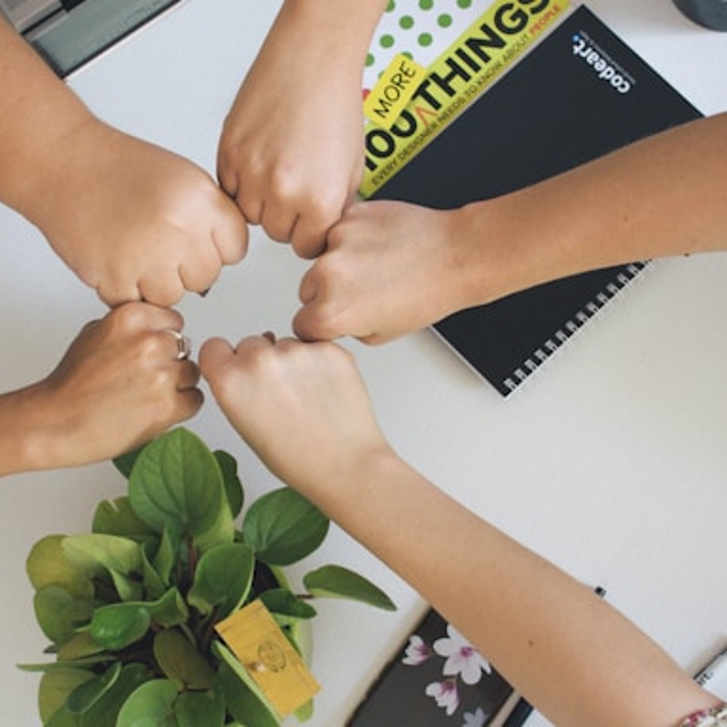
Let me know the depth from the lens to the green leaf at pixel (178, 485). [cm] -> Around 73.4 cm
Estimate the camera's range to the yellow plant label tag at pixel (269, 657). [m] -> Around 0.724 m
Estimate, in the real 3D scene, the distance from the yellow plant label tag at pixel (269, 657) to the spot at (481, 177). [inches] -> Around 12.9 in
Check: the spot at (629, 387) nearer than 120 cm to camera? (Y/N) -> Y
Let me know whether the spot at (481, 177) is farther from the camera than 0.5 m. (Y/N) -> Y
